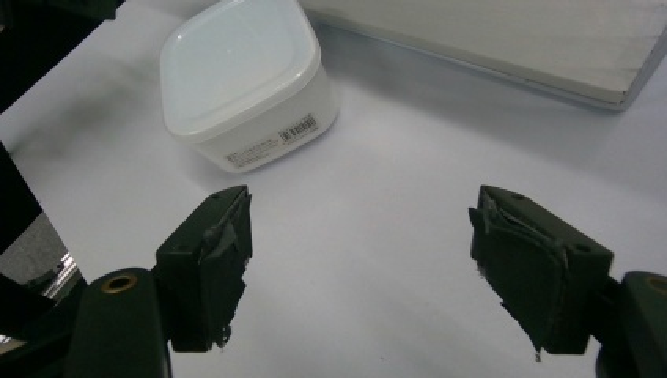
| measured depth of the point at column 334, row 25 (mm) | 302 |
| container visible | YES |
